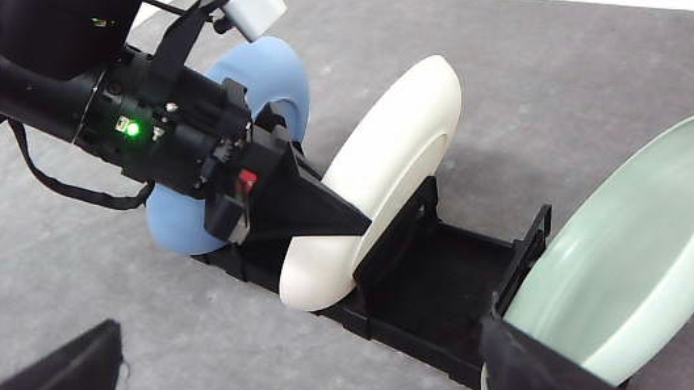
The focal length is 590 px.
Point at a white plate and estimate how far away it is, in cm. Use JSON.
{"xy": [375, 184], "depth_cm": 33.6}
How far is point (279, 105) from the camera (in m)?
0.476
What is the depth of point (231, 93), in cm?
32.1
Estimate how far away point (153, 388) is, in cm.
47.6
